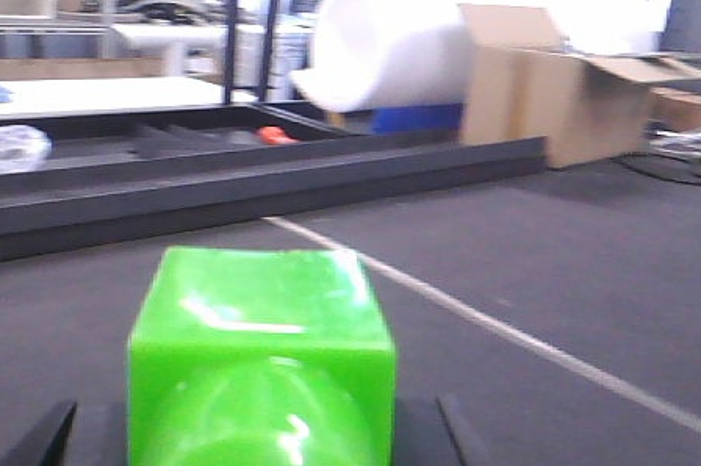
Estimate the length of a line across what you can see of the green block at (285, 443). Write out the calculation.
True size ≈ 3.4 cm
Edge pixels: (129, 443), (391, 443)
Size in pixels = 391 − 129 = 262 px
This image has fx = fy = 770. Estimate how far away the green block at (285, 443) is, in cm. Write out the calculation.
Distance from the camera = focal length × true size ÷ size in pixels = 770 × 3.4 ÷ 262 = 10.0 cm
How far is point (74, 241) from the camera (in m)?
1.086
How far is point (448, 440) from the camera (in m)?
0.111
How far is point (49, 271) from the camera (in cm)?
101.2
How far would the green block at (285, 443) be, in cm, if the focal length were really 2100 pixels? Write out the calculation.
Distance from the camera = focal length × true size ÷ size in pixels = 2100 × 3.4 ÷ 262 = 27.3 cm
